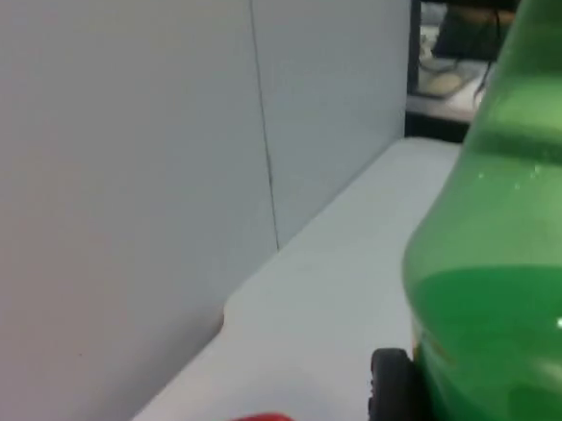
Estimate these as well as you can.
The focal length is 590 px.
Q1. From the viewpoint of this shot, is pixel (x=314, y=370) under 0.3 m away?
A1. Nope

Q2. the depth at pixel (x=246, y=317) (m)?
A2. 0.643 m

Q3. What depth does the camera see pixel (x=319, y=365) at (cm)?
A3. 57.6 cm

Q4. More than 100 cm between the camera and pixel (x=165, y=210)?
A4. Nope

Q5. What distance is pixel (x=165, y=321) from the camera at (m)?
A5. 0.587 m

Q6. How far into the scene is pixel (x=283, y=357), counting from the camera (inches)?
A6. 23.2 in

